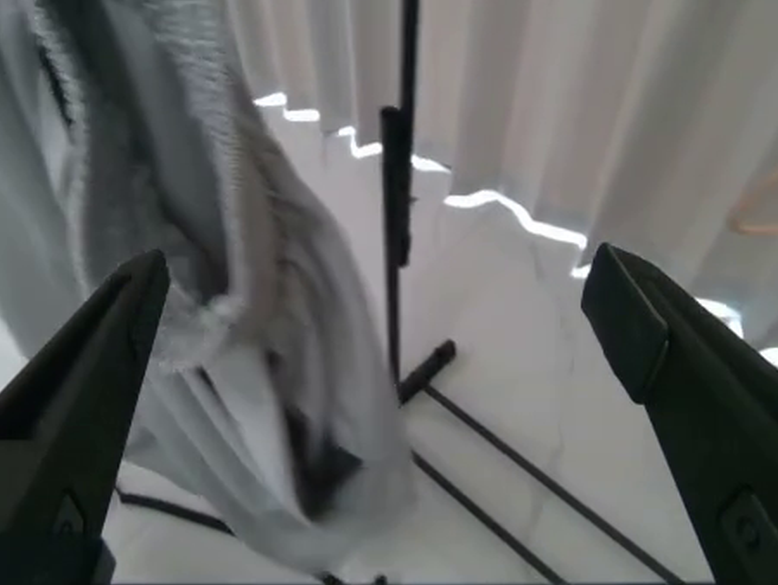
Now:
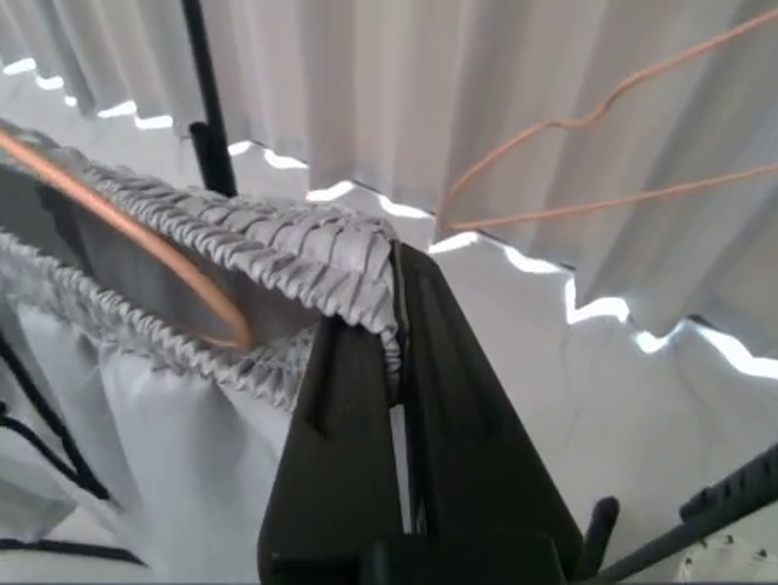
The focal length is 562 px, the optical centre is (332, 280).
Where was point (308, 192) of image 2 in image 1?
[447, 196]
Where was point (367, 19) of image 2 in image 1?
[543, 23]
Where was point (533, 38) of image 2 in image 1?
[739, 50]
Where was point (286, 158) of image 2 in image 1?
[428, 161]
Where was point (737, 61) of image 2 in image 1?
out of view
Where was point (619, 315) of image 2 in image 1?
out of view
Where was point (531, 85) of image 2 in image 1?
[727, 102]
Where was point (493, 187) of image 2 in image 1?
[658, 212]
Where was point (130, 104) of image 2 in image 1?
[278, 97]
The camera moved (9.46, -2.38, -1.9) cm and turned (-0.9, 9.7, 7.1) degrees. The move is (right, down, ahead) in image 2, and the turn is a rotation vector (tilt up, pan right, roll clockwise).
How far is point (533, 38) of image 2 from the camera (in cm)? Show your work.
Match in image 1: (739, 50)
Lens distortion: too large to triangulate
Depth by eye ~ 106.5 cm
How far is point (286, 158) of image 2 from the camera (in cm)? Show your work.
Match in image 1: (428, 161)
Lens distortion: small
Corrected for the turn = (428, 161) rotated by (0.9, -9.7, -7.1) degrees = (317, 148)
Shift in x = 317 - 286 = 31 px
Pixels from centre = 317 - 332 = -15 px
Depth = (focal length * move right - pixels from centre * move ahead) / shift = (562 * 9.46 - (-15) * (-1.9)) / 31 = (5316.52 - 28.5) / 31 = 5288.02 / 31 = 170.6 cm
